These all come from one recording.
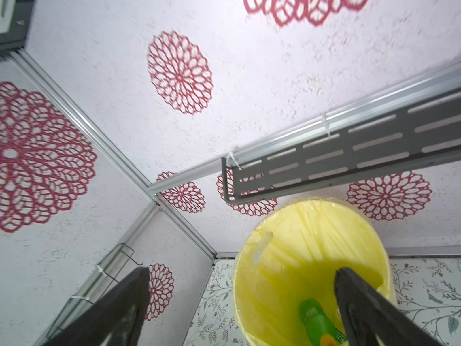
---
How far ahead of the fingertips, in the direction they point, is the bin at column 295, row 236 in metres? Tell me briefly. The bin at column 295, row 236: 0.286m.
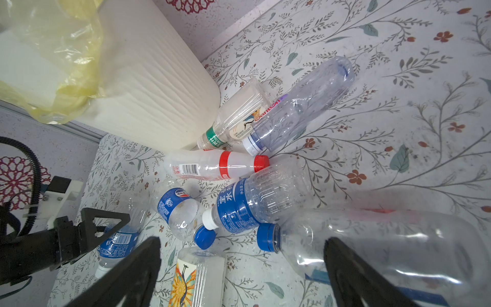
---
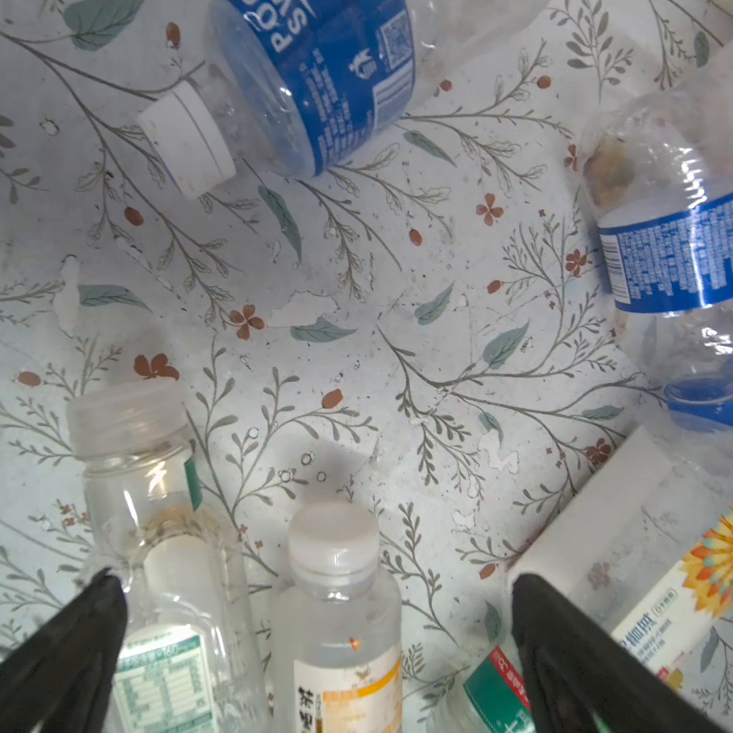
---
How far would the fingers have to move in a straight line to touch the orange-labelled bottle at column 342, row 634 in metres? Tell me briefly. Approximately 0.080m.
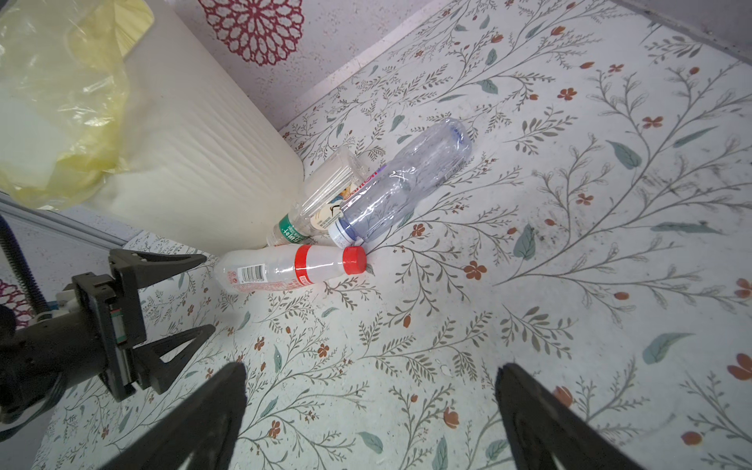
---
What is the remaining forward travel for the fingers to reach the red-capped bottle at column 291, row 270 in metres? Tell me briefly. 0.190m forward.
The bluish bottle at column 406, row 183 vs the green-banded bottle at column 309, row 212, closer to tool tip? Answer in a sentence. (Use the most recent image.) It's the bluish bottle that's closer.
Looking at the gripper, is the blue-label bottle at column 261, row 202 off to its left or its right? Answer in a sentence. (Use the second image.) That's right.
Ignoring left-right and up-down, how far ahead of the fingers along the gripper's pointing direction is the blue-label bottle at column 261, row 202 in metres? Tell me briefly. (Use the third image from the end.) Roughly 0.099m ahead of the tips.
